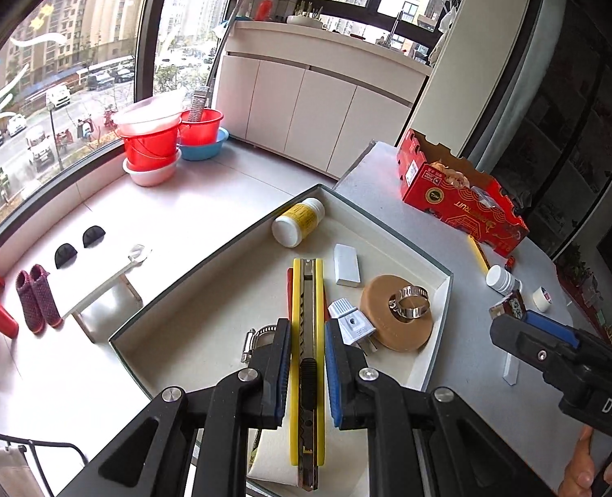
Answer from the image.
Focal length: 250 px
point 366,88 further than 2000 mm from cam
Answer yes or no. no
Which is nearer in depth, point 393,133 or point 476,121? point 476,121
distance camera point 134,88 906 mm
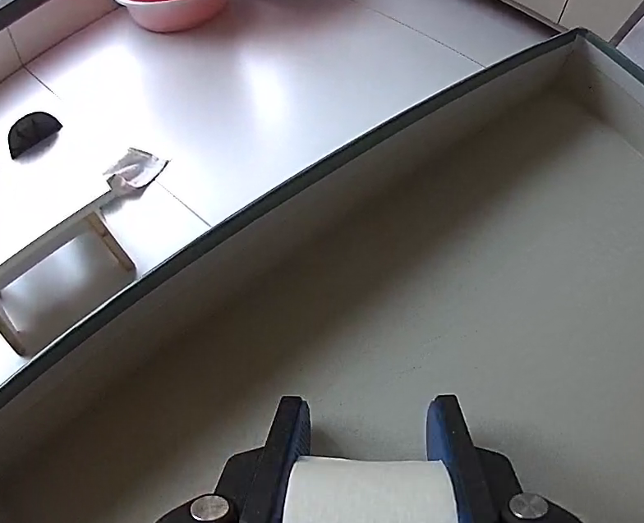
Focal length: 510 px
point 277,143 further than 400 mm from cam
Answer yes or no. yes
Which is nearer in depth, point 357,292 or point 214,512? point 214,512
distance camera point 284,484 86 mm
